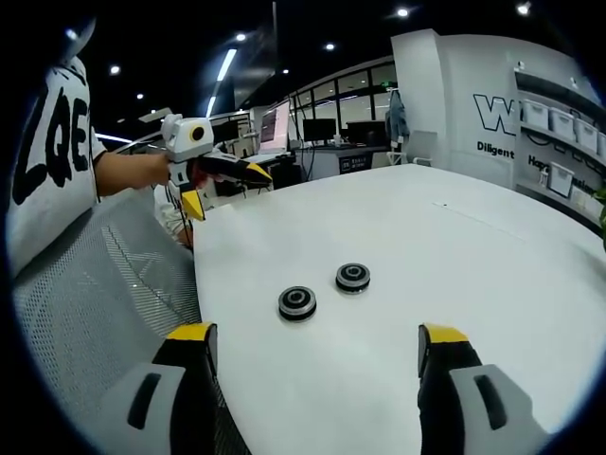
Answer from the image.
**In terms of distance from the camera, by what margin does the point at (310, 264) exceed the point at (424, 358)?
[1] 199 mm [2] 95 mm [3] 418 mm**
1

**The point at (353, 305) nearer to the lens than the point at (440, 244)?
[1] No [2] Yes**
2

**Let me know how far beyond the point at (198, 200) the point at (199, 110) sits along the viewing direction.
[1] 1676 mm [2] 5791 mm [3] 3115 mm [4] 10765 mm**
3

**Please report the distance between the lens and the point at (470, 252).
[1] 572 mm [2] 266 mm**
2

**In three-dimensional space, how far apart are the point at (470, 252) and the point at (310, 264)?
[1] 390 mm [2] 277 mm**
2

